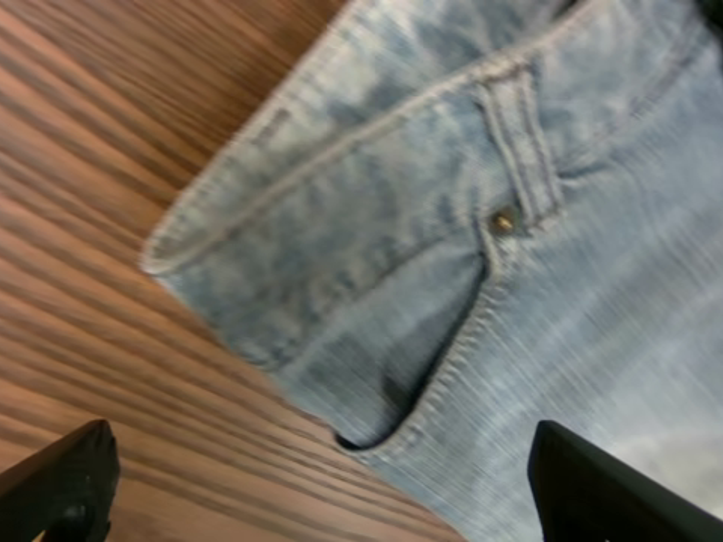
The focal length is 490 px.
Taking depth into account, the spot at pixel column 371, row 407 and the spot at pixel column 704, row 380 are 0.173 meters apart.
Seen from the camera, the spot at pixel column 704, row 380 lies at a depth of 0.238 meters.
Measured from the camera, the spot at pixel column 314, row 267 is 0.137 meters away.
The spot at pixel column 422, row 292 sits 0.154 meters from the camera.
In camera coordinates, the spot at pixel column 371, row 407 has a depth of 0.166 meters.
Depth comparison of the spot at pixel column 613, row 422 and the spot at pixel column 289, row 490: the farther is the spot at pixel column 613, row 422.
